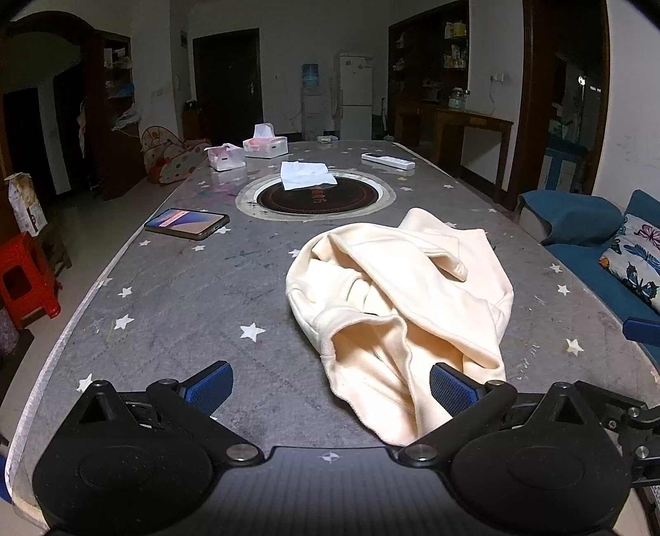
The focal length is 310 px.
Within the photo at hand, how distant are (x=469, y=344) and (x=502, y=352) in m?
0.067

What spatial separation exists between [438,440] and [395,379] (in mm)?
163

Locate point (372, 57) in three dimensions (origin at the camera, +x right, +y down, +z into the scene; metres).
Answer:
(0.607, -3.479, 3.600)

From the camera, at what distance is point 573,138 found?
2.481 metres

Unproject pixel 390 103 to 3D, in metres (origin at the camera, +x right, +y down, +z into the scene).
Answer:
(0.935, -2.969, 4.176)

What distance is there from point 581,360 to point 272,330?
31.9 centimetres

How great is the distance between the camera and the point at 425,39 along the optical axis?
2.919 m

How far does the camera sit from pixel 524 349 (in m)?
0.254

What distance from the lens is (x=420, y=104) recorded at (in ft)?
6.876

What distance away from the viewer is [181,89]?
130.11 inches

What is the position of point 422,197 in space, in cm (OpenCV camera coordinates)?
(17.8, -18.2, 56.9)

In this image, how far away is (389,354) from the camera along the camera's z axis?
0.229 metres

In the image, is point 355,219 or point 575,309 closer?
point 575,309

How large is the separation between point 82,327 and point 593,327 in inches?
24.33

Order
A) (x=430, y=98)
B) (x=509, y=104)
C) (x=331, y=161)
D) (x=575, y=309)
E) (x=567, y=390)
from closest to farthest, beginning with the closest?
(x=567, y=390) < (x=575, y=309) < (x=331, y=161) < (x=509, y=104) < (x=430, y=98)

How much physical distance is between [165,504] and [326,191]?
61.7 cm

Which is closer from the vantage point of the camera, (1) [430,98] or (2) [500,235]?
(2) [500,235]

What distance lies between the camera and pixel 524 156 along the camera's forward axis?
1999 millimetres

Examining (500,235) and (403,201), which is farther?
(403,201)

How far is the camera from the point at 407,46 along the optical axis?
336.6cm

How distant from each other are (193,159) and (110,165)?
108.0 centimetres

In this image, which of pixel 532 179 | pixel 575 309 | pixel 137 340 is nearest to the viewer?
pixel 137 340

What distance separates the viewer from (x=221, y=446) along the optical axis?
2.44 inches
